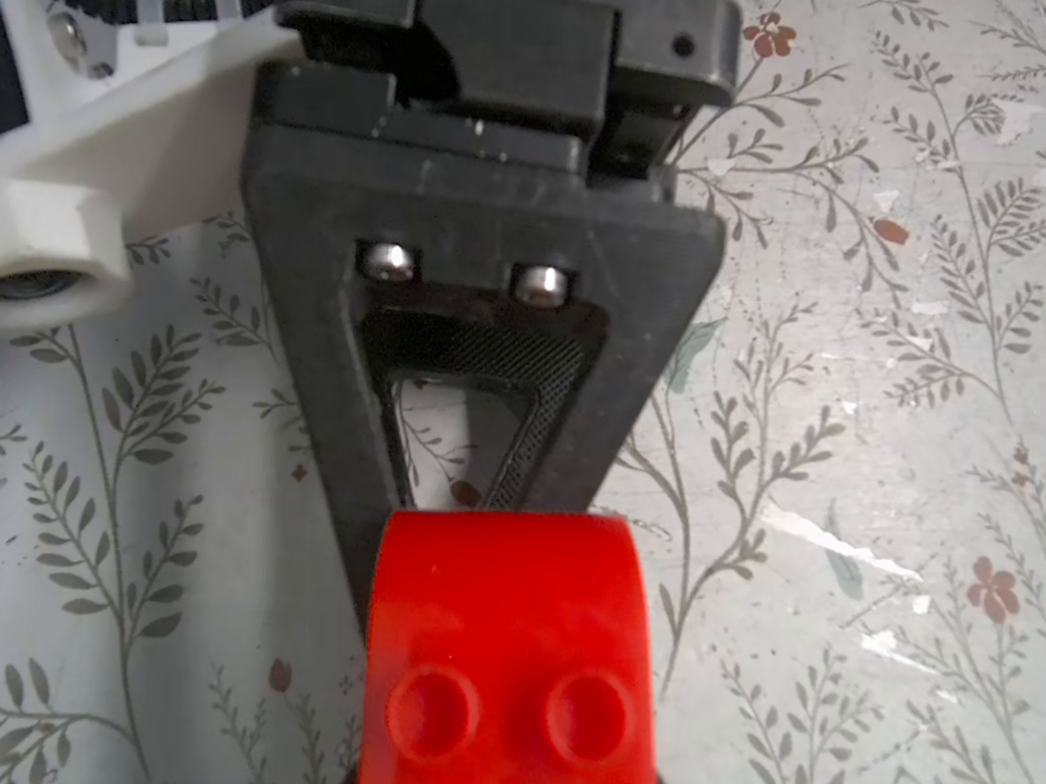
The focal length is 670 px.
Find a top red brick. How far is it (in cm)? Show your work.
Location: (504, 750)
Edge pixels: (361, 762), (655, 762)
Size in the image = 655 − 361 = 294 px
Physical size ≈ 3.1 cm
Depth = focal length × physical size ÷ size in the image = 670 × 3.1 ÷ 294 = 7.1 cm
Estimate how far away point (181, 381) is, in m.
0.187
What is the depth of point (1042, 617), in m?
0.169
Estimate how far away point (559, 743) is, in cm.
7.0
